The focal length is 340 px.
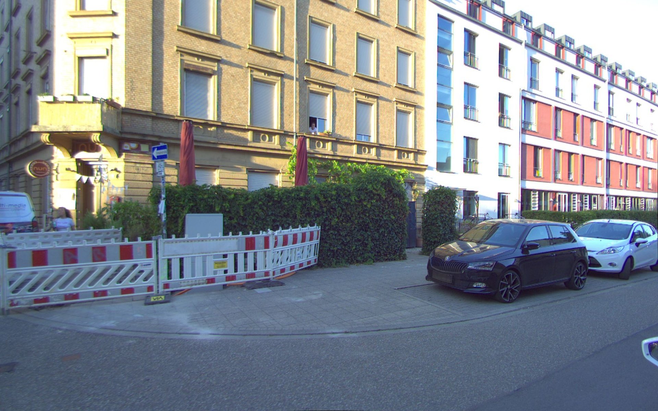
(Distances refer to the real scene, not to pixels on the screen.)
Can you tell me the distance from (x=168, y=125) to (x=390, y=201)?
372 inches

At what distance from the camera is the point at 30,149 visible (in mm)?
15925

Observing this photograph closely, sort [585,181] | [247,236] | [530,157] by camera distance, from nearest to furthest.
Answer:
[247,236]
[530,157]
[585,181]

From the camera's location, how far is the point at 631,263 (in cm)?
911

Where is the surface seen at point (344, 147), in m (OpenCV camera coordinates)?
(0.68, -3.12, 18.03)

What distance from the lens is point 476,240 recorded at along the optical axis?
6893mm

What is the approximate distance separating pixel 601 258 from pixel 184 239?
9.96 metres

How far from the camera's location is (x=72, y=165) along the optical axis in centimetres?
1283

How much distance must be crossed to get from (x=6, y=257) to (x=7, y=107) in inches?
811

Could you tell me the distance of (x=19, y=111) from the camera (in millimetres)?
17738

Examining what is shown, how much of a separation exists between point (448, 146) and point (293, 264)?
1761 centimetres

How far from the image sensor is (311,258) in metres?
8.91

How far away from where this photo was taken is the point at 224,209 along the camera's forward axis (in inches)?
313

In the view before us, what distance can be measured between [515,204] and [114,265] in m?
27.2

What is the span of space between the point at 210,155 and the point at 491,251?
11950 millimetres

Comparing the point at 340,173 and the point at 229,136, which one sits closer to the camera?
the point at 229,136

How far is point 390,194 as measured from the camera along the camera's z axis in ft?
34.2

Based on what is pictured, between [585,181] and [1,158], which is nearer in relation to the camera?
[1,158]

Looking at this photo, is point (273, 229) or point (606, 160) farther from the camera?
point (606, 160)

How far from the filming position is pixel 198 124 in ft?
46.6

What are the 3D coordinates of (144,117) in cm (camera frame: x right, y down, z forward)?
(-728, -339, 1314)

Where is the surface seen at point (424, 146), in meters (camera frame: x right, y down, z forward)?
(5.77, -3.67, 21.03)

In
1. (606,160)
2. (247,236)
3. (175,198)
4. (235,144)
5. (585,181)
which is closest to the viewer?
(247,236)
